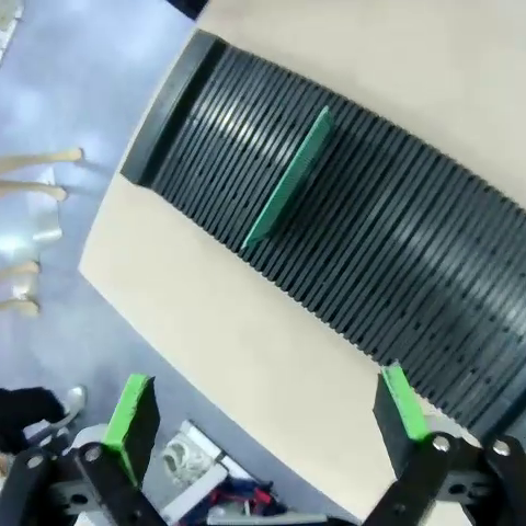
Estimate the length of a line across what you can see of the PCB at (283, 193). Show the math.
Physical span: about 13.5 cm
Edge pixels: (252, 246), (331, 114)
Span in the image = sqrt((331 - 252)^2 + (246 - 114)^2) = 154 px
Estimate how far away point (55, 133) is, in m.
1.884
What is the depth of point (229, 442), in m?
1.479
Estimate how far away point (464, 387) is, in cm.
29.9
